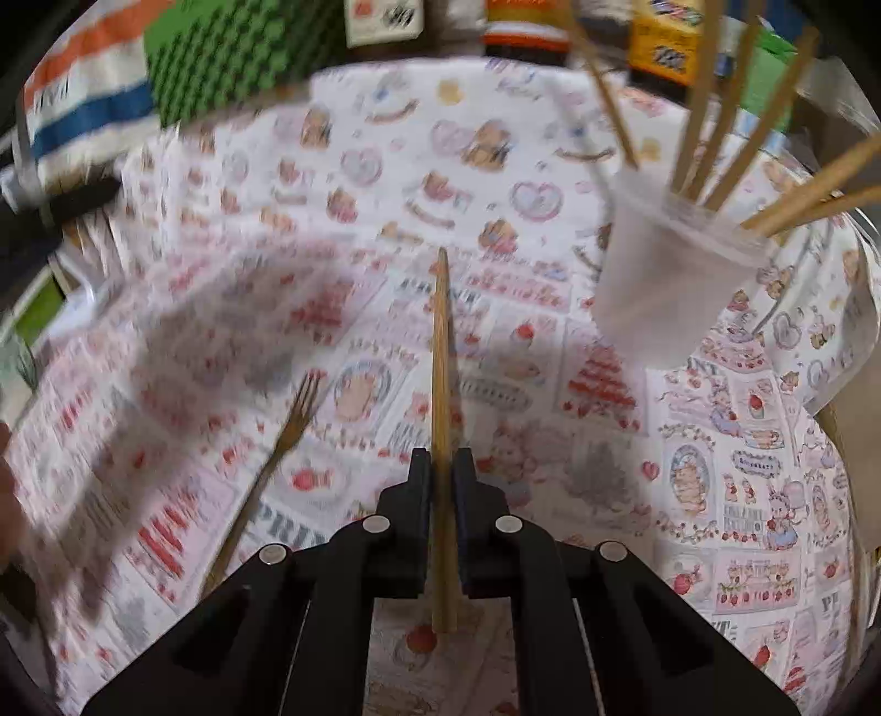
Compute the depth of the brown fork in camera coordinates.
0.156 metres.

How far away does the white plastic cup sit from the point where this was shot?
0.126 metres.

